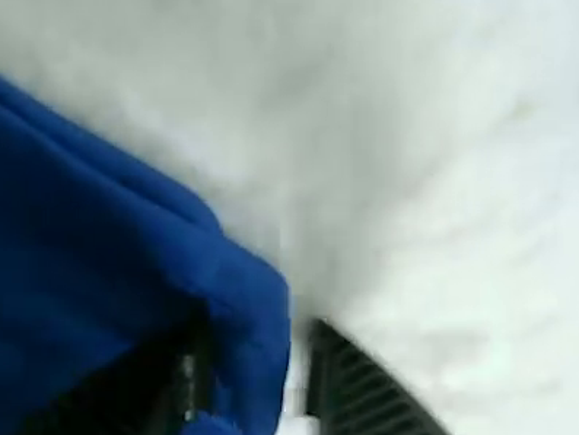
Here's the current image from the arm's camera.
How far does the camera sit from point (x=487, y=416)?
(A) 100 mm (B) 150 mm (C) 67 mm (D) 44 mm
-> B
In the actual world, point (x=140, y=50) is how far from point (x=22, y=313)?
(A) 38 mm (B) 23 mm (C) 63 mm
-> C
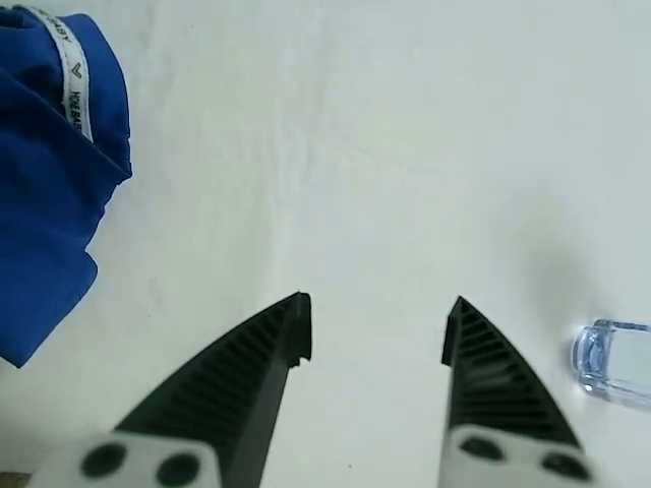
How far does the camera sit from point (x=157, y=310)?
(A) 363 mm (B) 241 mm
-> B
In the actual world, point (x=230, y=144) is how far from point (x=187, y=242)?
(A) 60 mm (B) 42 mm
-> A
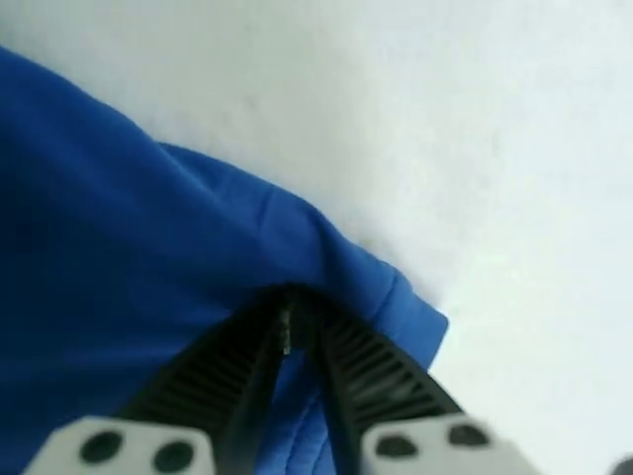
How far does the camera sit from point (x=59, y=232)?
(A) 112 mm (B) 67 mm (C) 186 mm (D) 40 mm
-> A
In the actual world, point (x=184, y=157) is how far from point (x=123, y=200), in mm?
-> 18 mm
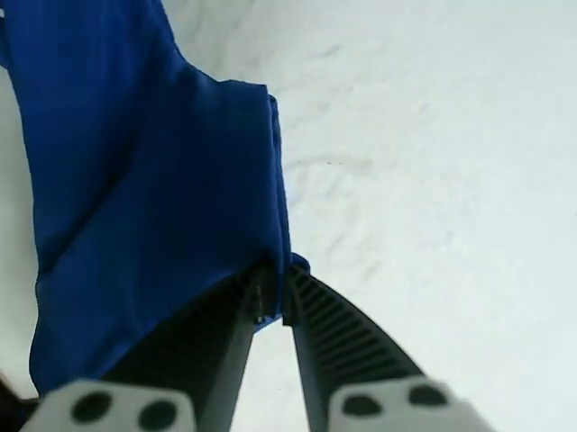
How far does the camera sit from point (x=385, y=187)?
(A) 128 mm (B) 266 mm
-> B
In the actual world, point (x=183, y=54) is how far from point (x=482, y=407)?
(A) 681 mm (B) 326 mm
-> B
